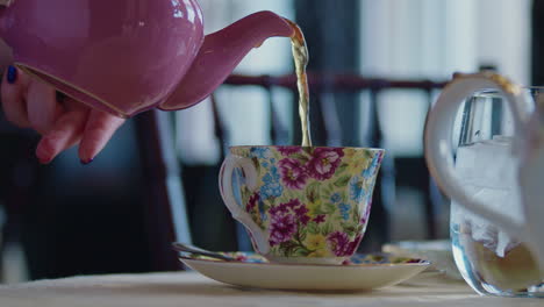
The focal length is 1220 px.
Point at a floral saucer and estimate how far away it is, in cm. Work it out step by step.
Pixel: (308, 273)
Opposite edges: (180, 259), (424, 269)
Size in the image = sqrt((424 - 180)^2 + (269 - 259)^2) = 244 px
Physical size ≈ 13.5 cm
Depth = focal length * physical size / size in the image = 1220 * 13.5 / 244 = 67.5 cm
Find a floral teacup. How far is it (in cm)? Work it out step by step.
Pixel: (301, 199)
Opposite edges: (221, 191), (370, 206)
Size in the image = sqrt((370 - 221)^2 + (206 - 191)^2) = 150 px
Physical size ≈ 8.8 cm
Depth = focal length * physical size / size in the image = 1220 * 8.8 / 150 = 71.6 cm
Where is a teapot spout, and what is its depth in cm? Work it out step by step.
Pixel: (223, 57)
Opposite edges: (160, 108), (276, 14)
Size in the image = sqrt((276 - 160)^2 + (108 - 14)^2) = 149 px
Physical size ≈ 9.2 cm
Depth = focal length * physical size / size in the image = 1220 * 9.2 / 149 = 75.3 cm
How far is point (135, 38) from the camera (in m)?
0.685
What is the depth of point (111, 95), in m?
0.703
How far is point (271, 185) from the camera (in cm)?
71.9
